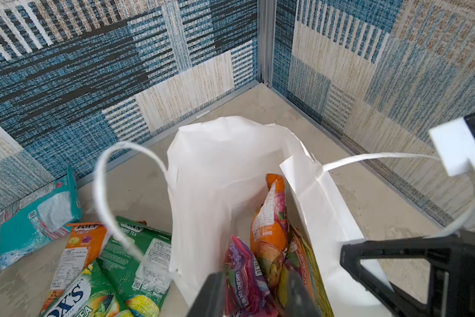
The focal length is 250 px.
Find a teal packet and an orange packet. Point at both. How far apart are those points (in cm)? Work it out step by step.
Teal packet: at (33, 220), depth ≈ 44.9 cm
Orange packet: at (88, 235), depth ≈ 44.8 cm
Offset in the image plane ≈ 10.1 cm
Depth offset = 44.9 - 44.8 = 0.1 cm
Distance = √(offset in the image plane² + depth offset²) = √(10.1² + 0.1²) = 10.1 cm
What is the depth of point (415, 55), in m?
0.423
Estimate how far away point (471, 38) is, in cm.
35.2
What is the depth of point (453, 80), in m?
0.396
